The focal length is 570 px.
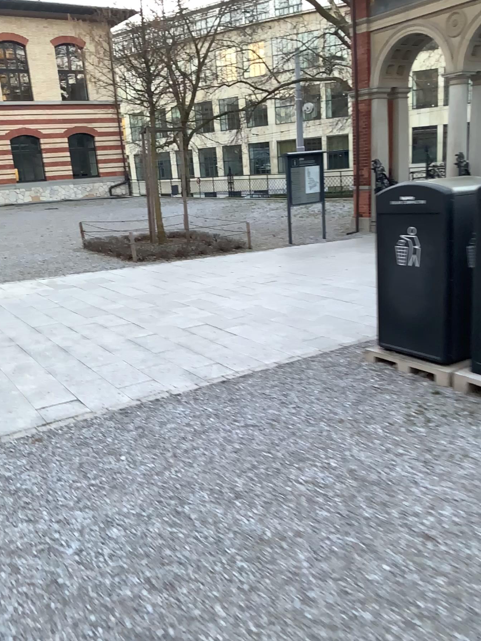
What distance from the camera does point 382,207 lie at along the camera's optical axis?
4.13 m

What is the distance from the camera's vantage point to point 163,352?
4.99 m

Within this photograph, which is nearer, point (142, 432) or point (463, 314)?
point (142, 432)

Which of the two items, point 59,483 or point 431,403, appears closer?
point 59,483

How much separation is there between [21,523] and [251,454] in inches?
47.6

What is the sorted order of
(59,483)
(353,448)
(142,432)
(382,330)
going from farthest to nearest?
1. (382,330)
2. (142,432)
3. (353,448)
4. (59,483)

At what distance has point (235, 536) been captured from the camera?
2447 millimetres

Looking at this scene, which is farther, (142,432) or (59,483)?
(142,432)

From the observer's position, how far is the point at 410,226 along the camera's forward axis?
3972 mm

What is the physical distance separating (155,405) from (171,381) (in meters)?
0.42

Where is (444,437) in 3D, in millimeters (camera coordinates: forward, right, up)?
(3221, 1162, -668)

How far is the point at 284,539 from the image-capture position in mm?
2409

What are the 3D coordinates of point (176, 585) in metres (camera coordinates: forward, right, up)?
(2.18, -0.24, -1.01)

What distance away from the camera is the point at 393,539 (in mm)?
2372

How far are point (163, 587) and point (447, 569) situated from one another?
3.58 feet

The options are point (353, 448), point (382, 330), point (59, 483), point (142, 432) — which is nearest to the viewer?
point (59, 483)

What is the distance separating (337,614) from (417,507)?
776 millimetres

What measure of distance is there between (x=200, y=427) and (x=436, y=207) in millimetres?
2125

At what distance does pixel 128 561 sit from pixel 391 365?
2.72 m

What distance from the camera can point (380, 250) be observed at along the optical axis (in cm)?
430

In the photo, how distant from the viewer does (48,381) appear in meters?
4.43

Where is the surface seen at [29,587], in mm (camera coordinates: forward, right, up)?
(2195, -810, -1027)

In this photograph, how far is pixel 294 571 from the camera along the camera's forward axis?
2.22 meters
